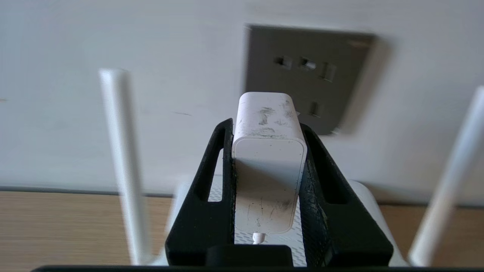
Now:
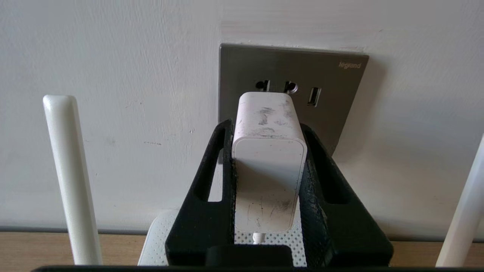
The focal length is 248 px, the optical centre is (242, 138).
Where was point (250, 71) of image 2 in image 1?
[273, 49]
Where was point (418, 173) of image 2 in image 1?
[415, 143]
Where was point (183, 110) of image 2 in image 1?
[211, 83]
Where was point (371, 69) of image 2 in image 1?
[377, 47]
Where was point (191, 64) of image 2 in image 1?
[221, 43]
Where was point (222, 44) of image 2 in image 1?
[251, 26]
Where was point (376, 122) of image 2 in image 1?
[379, 96]
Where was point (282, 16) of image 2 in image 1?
out of view
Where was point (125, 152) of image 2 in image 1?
[159, 121]
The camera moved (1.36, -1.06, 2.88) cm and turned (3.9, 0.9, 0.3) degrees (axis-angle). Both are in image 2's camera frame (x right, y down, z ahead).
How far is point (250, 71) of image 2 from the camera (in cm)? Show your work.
Same point in image 1: (273, 49)
Lens distortion: small
With the camera's turn undone = (273, 49) rotated by (-3.9, -0.9, -0.3) degrees = (268, 68)
Shift in x = 268 - 250 = 18 px
Pixels from centre = 268 - 242 = 26 px
Depth = (focal length * move right - pixels from centre * move ahead) / shift = (248 * 1.36 - 26 * 2.88) / 18 = (337.28 - 74.88) / 18 = 262.4 / 18 = 14.6 cm
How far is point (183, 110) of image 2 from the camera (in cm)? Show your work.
Same point in image 1: (211, 83)
Lens distortion: small
With the camera's turn undone = (211, 83) rotated by (-3.9, -0.9, -0.3) degrees = (207, 101)
Shift in x = 207 - 183 = 24 px
Pixels from centre = 207 - 242 = -35 px
Depth = (focal length * move right - pixels from centre * move ahead) / shift = (248 * 1.36 - (-35) * 2.88) / 24 = (337.28 - (-100.8)) / 24 = 438.08 / 24 = 18.3 cm
